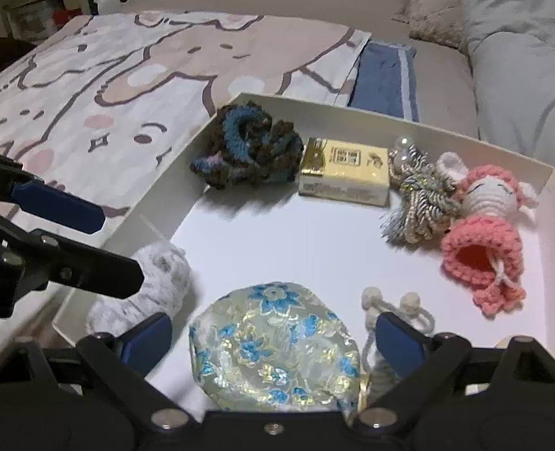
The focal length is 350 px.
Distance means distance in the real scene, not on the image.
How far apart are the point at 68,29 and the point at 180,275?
0.799m

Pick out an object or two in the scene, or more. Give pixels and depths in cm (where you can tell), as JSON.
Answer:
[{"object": "yellow carton", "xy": [345, 172], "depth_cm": 27.7}, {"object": "floral pouch", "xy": [274, 351], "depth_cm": 17.5}, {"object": "pink crochet doll", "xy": [489, 241], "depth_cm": 20.4}, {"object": "cartoon-print blanket", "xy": [102, 98], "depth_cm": 43.1}, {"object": "grey pompom hair tie", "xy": [409, 301]}]

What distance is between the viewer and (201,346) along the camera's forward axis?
173mm

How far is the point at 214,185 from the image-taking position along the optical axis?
29.7 centimetres

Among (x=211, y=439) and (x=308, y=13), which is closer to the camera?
(x=211, y=439)

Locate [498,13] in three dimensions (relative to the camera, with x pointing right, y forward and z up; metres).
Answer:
(0.364, 0.419, 0.350)

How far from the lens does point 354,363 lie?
171 mm

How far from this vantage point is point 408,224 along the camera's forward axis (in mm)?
245

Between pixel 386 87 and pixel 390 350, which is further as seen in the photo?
pixel 386 87

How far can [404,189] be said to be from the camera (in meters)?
0.263

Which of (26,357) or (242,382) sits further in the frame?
(242,382)

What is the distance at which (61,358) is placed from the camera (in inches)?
2.84

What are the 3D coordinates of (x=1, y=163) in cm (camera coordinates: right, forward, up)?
(-15.5, 15.2, 3.5)

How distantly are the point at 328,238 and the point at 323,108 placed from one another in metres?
0.125

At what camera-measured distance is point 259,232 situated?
274 millimetres

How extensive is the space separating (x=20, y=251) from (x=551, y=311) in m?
0.320

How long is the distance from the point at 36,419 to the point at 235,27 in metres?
0.656

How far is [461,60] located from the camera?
1.843ft
